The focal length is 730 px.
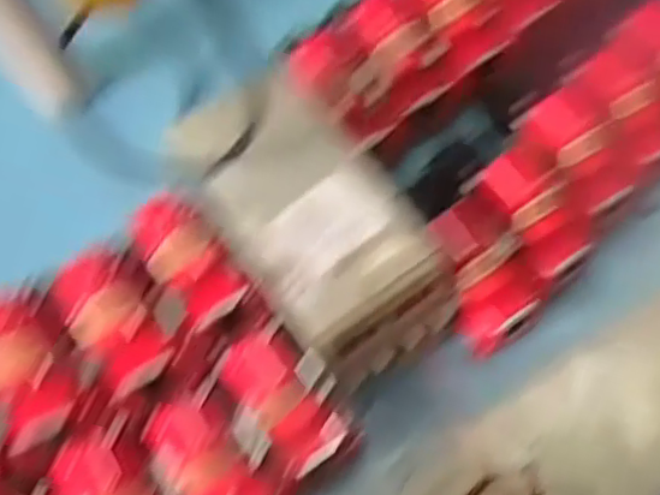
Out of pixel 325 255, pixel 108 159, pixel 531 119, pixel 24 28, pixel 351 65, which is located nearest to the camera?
pixel 325 255

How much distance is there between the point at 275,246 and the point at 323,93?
190 mm

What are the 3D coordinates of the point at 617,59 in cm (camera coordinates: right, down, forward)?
(27.9, -18.3, 68.2)

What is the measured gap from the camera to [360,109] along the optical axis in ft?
2.567

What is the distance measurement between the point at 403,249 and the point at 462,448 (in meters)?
0.209

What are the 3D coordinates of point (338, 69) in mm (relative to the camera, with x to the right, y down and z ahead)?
(14, -176, 748)

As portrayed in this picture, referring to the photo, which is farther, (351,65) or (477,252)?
(351,65)

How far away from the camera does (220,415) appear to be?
2.199ft

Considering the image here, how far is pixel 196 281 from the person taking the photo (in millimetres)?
688

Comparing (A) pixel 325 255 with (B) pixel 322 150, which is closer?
(A) pixel 325 255

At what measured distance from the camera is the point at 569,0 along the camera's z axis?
77.6 centimetres

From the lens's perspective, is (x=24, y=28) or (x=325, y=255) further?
(x=24, y=28)

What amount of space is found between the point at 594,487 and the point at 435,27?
1.607 feet

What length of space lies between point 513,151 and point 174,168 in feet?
1.050

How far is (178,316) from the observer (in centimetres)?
69.0

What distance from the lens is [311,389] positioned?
2.133 ft

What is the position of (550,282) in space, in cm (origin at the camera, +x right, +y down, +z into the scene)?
(21.3, 3.4, 67.9)

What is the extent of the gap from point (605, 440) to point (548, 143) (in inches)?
11.42

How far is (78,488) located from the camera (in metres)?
0.644

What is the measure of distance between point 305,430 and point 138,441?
5.38 inches

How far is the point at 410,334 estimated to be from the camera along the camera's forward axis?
0.670 m

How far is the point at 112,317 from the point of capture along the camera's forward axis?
673 mm

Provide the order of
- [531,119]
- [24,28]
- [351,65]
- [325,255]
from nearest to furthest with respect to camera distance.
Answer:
1. [325,255]
2. [531,119]
3. [351,65]
4. [24,28]
